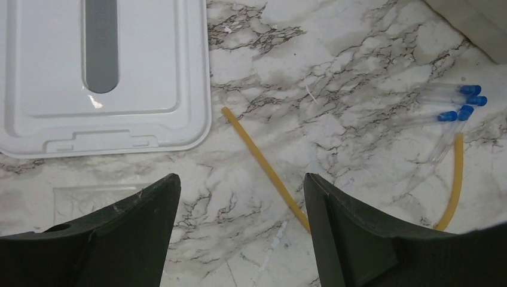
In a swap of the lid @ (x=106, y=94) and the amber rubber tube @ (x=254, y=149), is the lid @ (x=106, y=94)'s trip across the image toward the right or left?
Right
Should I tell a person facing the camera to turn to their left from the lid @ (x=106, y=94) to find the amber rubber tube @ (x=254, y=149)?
Yes
